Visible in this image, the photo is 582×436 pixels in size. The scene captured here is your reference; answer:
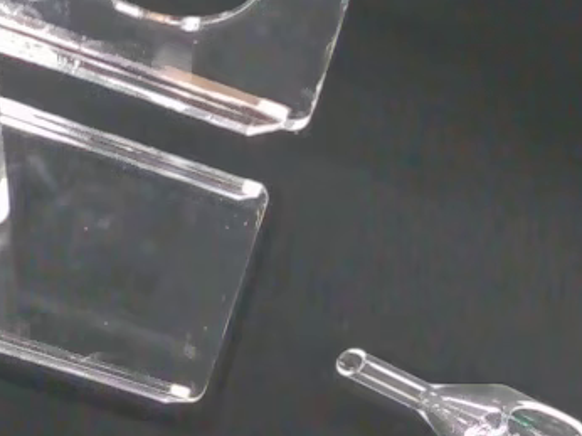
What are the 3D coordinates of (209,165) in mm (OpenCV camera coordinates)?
(-34, -22, 433)

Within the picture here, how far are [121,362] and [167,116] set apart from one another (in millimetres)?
109

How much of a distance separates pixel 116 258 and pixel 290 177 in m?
0.08

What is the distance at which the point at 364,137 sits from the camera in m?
0.46

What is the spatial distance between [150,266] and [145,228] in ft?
0.06

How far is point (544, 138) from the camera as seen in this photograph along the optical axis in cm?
47.3

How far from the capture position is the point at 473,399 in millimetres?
395

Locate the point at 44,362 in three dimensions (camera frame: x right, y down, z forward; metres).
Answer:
(-0.089, 0.053, 0.385)

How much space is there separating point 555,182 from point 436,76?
2.93 inches

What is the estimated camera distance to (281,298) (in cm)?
41.3

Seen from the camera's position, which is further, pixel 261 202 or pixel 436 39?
pixel 436 39

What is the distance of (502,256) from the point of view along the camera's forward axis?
17.36 inches

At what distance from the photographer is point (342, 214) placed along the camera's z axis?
435 millimetres

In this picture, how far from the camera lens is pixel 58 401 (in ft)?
1.25

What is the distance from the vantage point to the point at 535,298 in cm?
43.5

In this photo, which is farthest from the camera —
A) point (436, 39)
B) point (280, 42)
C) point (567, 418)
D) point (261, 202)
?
point (436, 39)

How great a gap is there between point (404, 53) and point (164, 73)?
26.5 centimetres

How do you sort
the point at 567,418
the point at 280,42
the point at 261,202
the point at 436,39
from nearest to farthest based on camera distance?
1. the point at 280,42
2. the point at 567,418
3. the point at 261,202
4. the point at 436,39

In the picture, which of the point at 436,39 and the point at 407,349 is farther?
the point at 436,39

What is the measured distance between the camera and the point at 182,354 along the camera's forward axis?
396 mm

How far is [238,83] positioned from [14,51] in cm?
5.1

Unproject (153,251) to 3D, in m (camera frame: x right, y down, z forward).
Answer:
(-0.054, 0.013, 0.411)
